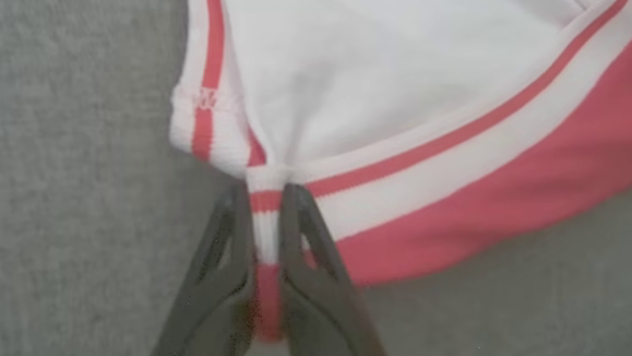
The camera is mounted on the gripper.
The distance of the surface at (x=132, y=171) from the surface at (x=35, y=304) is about 3.5 cm.
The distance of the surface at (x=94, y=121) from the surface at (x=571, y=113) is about 13.1 cm.
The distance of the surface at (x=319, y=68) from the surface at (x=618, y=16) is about 11.3 cm.
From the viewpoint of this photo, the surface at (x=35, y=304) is 10.7 cm away.
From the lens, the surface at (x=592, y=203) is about 16.5 cm away.
